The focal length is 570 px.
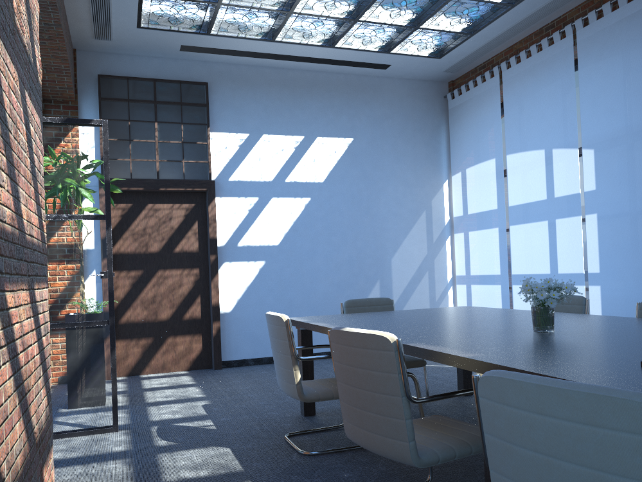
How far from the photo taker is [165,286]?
7220mm

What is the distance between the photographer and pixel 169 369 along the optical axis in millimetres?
7163

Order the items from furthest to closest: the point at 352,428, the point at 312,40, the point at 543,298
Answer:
1. the point at 312,40
2. the point at 543,298
3. the point at 352,428

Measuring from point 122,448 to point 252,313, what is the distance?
3631mm

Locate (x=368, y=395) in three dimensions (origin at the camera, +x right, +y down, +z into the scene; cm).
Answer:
(21, 68, 247)

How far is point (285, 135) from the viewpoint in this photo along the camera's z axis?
25.7ft

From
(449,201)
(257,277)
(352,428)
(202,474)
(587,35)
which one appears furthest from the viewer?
(449,201)

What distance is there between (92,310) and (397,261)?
15.8ft

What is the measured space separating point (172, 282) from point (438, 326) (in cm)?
450

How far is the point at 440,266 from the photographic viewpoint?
27.9ft

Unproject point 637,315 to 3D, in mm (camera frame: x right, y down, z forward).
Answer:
(2112, 496, 3781)

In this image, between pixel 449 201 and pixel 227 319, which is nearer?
pixel 227 319

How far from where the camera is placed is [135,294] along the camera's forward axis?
23.3 feet

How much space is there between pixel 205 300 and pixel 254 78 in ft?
9.97

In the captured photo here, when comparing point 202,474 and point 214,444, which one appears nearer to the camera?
point 202,474

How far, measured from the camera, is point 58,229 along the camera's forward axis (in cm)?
441

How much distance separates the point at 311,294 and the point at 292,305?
308 mm

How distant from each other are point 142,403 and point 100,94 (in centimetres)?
383

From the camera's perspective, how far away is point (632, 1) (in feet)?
18.3

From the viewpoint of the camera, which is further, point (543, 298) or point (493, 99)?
point (493, 99)

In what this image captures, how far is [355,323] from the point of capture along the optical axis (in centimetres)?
404

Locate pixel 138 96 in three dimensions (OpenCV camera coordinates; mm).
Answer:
(-2272, -1801, 7179)

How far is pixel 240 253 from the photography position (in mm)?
7514
